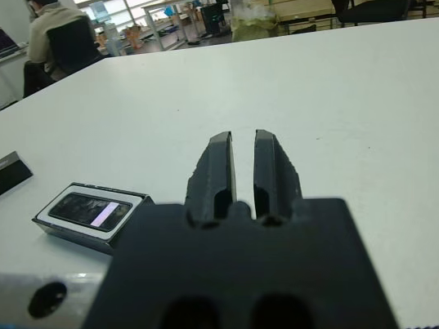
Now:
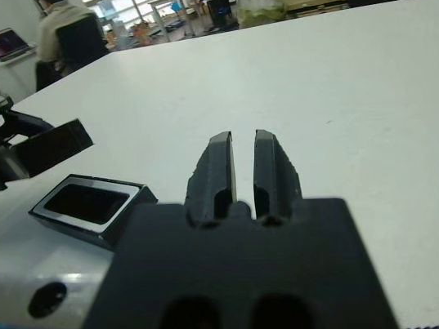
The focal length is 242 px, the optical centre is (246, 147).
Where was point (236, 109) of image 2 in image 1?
[232, 122]
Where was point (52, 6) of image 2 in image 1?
[44, 8]
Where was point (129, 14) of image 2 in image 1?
[121, 17]
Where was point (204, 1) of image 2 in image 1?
[198, 7]
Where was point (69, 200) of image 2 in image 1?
[72, 208]
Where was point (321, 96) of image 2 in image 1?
[312, 113]
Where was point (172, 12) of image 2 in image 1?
[165, 17]
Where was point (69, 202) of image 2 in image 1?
[73, 210]
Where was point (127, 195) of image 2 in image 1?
[130, 204]
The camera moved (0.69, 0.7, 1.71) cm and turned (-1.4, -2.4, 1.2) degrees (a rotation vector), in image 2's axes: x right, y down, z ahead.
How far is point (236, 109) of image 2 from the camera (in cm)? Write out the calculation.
In image 1: (232, 122)
Lens distortion: small
Without the rotation = (232, 122) rotated by (1.4, 2.4, -1.2) degrees = (242, 116)
Parallax in y = 116 - 109 = 7 px, too small to triangulate
Depth by eye ≈ 29.8 cm
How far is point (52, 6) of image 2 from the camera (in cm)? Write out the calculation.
In image 1: (44, 8)
Lens distortion: too large to triangulate
Depth by eye ≈ 192.5 cm
